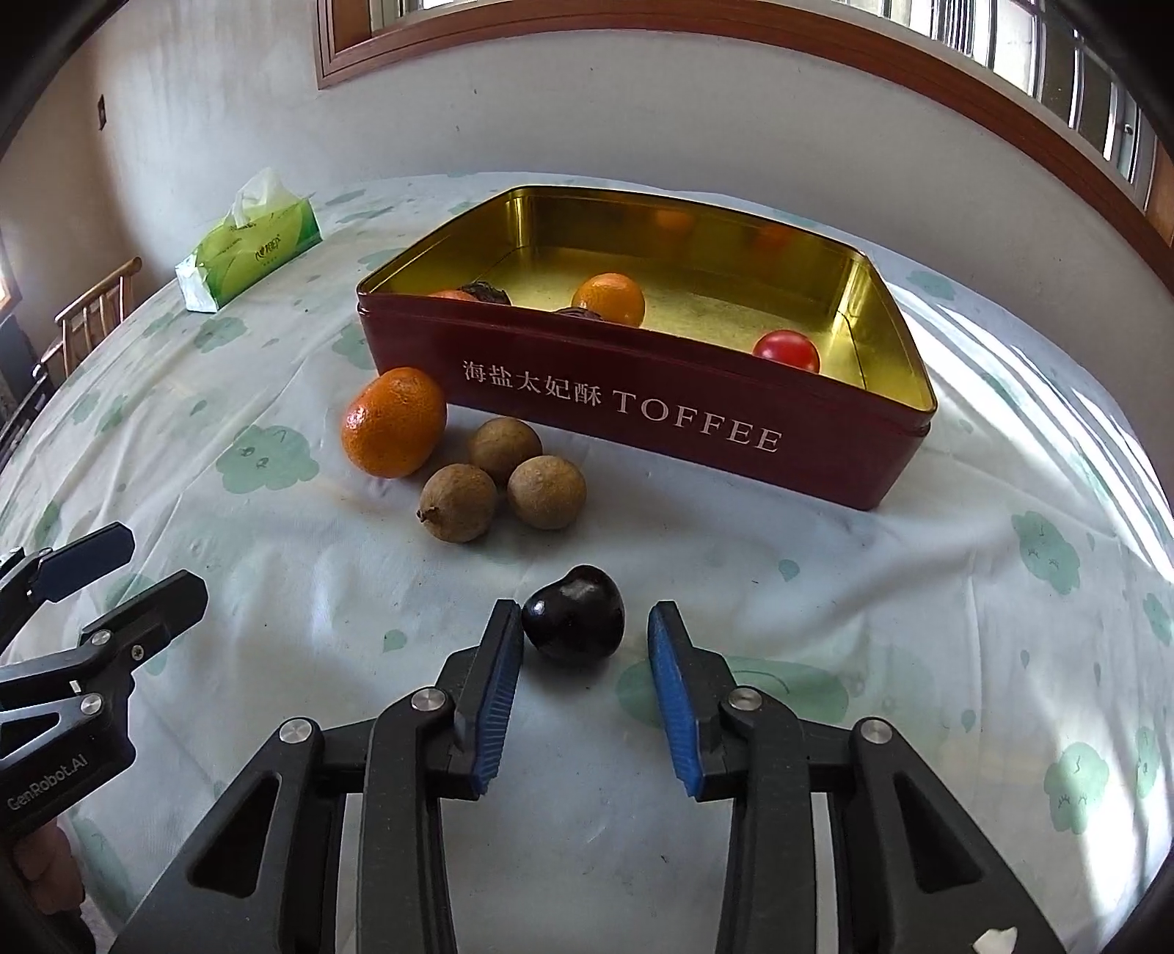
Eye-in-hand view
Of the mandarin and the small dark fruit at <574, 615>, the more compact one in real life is the small dark fruit.
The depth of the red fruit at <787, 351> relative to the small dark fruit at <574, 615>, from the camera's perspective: farther.
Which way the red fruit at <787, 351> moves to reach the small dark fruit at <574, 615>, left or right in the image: left.
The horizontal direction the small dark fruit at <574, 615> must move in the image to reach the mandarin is left.
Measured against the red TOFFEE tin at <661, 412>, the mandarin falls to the left in the image.
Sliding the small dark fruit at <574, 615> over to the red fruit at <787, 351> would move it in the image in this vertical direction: up.
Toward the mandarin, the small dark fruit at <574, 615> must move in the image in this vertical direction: up.
